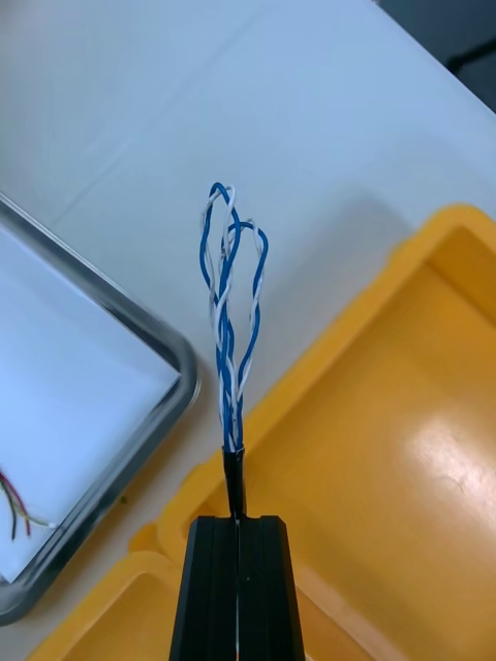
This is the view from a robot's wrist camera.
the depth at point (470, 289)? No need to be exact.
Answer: approx. 329 mm
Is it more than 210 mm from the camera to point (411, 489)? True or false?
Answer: true
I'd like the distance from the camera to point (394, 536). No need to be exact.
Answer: approx. 326 mm
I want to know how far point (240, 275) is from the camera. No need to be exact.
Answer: approx. 335 mm
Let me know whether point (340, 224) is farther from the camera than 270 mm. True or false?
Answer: true
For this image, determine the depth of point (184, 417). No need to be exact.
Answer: approx. 329 mm
